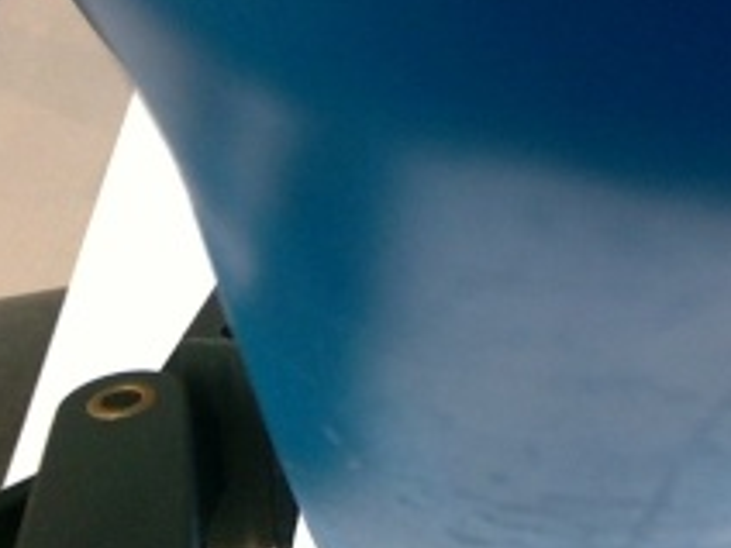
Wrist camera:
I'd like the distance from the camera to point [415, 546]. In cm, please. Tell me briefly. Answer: 7.9 centimetres, roughly.
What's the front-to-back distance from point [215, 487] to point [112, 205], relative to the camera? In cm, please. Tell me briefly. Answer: Something like 23.4 centimetres.
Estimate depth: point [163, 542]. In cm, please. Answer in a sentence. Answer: It's 5.9 centimetres away.
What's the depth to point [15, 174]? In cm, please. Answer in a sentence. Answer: It's about 108.7 centimetres away.
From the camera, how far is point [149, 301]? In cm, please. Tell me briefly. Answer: Roughly 29.4 centimetres from the viewpoint.
